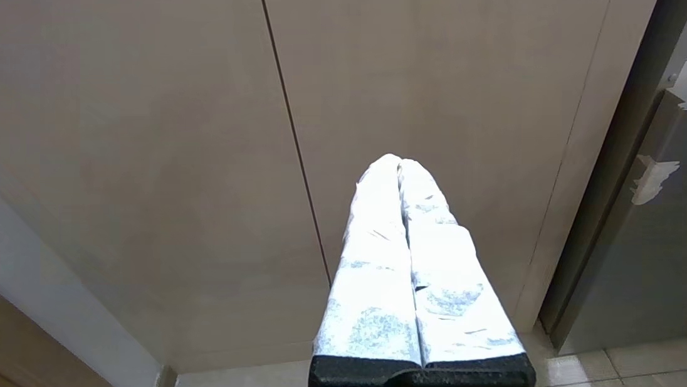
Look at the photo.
3D distance between the surface at (264, 372) and the surface at (170, 68): 88.8 centimetres
the surface at (208, 377) ↔ the surface at (470, 55) distance: 108.8 centimetres
the surface at (202, 284) depth value: 90.3 centimetres
proximity winner the surface at (170, 68) vs the surface at (458, 129): the surface at (170, 68)
